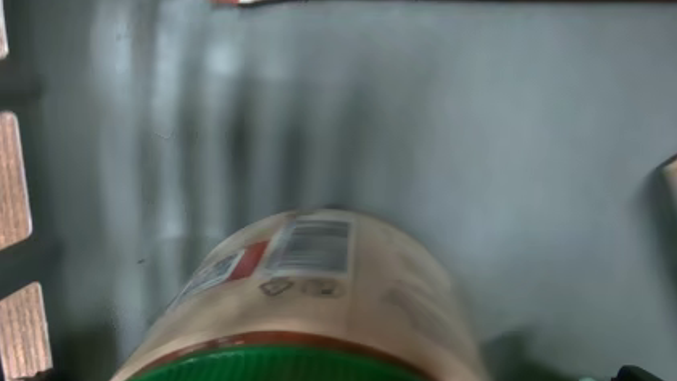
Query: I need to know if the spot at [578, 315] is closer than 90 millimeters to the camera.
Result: no
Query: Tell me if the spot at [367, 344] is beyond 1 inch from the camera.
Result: yes
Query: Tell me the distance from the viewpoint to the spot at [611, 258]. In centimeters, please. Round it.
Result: around 12 centimeters
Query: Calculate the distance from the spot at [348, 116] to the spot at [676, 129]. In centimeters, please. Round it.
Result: around 7 centimeters
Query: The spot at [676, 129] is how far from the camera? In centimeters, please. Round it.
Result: around 11 centimeters
